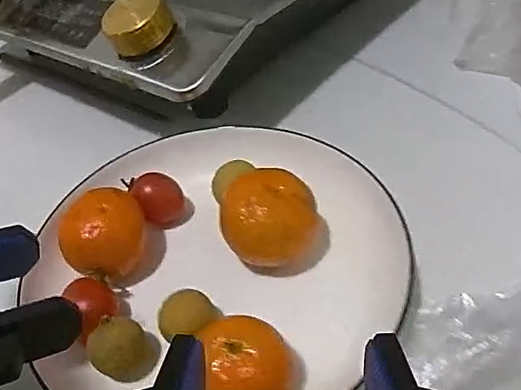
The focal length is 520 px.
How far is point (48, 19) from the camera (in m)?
0.33
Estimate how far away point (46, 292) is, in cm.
22.5
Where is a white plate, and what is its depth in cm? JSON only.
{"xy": [350, 297], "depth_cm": 22.8}
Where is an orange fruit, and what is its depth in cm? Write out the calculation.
Location: (270, 220)
Opposite edges: (253, 170), (284, 265)
Apparent size = sqrt((284 - 253)^2 + (265 - 170)^2) = 100 px
Actual size ≈ 4.4 cm
Depth = focal length * actual size / apparent size = 520 * 4.4 / 100 = 22.9 cm
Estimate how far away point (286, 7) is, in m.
0.30
